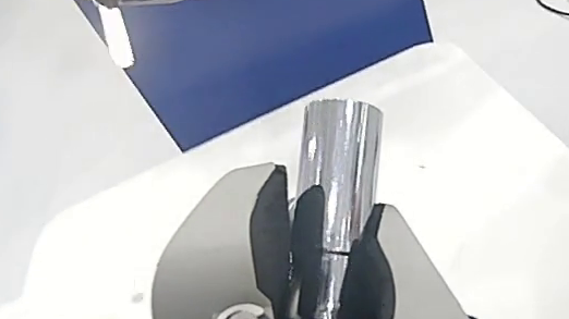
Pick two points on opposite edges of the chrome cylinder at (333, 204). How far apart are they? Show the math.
Physical span ~ 4.9 cm
Edge pixels: (319, 317), (347, 99)
Apparent span = sqrt((347 - 319)**2 + (317 - 99)**2) = 220 px
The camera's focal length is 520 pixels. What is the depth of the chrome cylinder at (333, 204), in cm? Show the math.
Depth = focal length * physical span / apparent span = 520 * 4.9 / 220 = 11.6 cm
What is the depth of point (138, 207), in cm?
64.6
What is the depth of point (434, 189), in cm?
48.9
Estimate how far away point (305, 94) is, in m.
0.744
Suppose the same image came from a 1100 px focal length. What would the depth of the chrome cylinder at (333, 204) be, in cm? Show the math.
Depth = focal length * physical span / apparent span = 1100 * 4.9 / 220 = 24.5 cm
